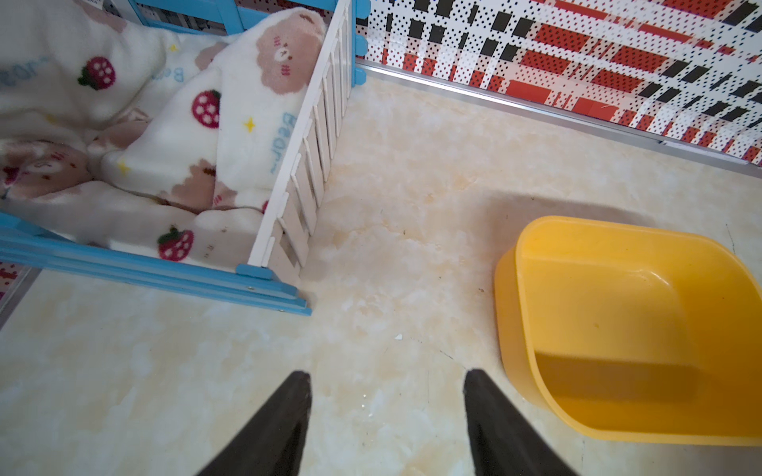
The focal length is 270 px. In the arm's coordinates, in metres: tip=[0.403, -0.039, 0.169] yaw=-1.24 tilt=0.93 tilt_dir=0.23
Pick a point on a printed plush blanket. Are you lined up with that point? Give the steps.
Printed plush blanket: at (168, 174)
Going straight down, the gripper lands at: (359, 378)
Gap right in the image: about -0.177 m
Gap up in the image: about 0.151 m
Image right, in the arm's axes = (cos(yaw), sin(yaw)) = (cos(-1.24), sin(-1.24)) = (0.325, -0.946)
Image up, in the arm's axes = (-sin(yaw), cos(yaw)) = (0.946, 0.325)
Move = gap right * image right + gap up * image up = -0.177 * (0.325, -0.946) + 0.151 * (0.946, 0.325) = (0.085, 0.217) m
New position = tip + move = (0.403, -0.039) + (0.085, 0.217) = (0.488, 0.178) m
Distance to move = sqrt(0.085^2 + 0.217^2) = 0.233 m
Lined up (within 0.02 m)? 0.233 >= 0.02, so no
